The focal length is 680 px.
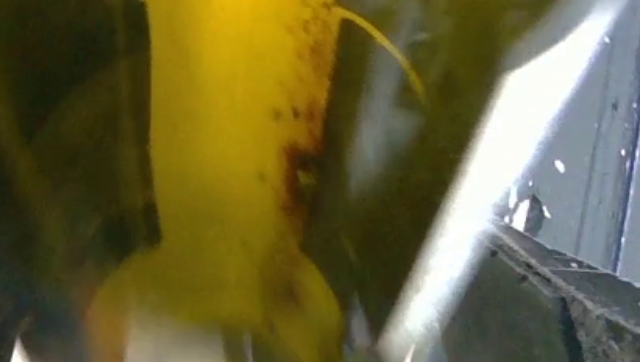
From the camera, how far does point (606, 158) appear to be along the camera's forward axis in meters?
0.376

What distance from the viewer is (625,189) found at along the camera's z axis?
37.5cm

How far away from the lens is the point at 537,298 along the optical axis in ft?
0.336

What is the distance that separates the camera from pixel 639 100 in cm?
38.7

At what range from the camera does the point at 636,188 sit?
0.375 meters

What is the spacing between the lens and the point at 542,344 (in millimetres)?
102
